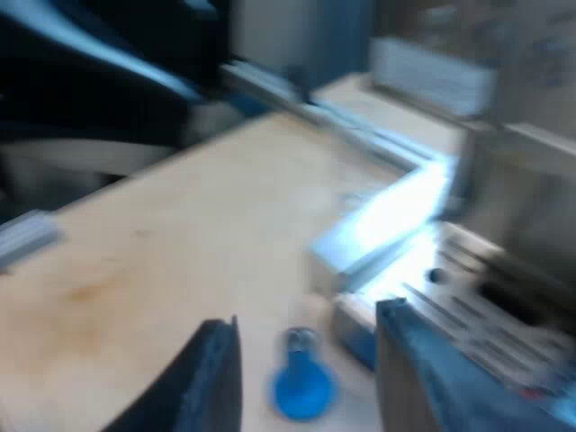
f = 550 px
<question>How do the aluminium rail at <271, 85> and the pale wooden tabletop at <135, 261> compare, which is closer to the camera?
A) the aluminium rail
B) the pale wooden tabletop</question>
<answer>B</answer>
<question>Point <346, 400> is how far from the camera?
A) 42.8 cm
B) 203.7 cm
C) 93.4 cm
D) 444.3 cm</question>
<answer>A</answer>
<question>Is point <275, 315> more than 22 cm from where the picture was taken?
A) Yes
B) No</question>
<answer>A</answer>
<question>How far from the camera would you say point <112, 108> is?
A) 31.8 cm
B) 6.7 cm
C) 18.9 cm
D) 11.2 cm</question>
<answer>C</answer>
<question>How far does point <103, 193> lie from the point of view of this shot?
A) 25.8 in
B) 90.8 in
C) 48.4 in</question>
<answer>A</answer>
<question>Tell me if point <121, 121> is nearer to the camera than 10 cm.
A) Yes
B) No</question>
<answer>B</answer>
